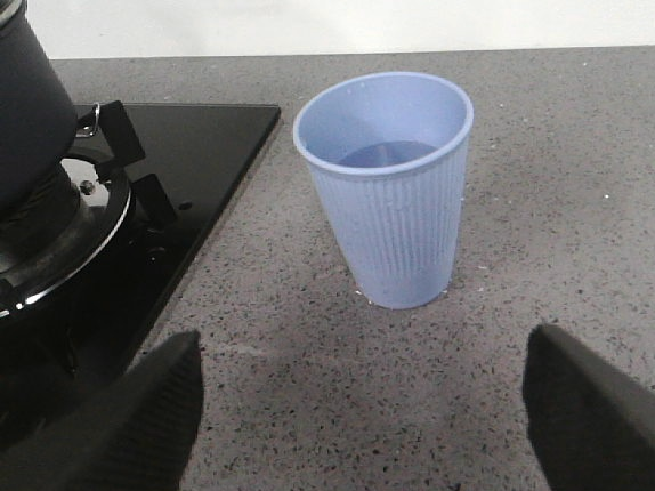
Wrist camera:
breadth of the light blue ribbed cup: 2.8 inches
the light blue ribbed cup depth value: 11.0 inches
real length of the light blue ribbed cup: 4.5 inches
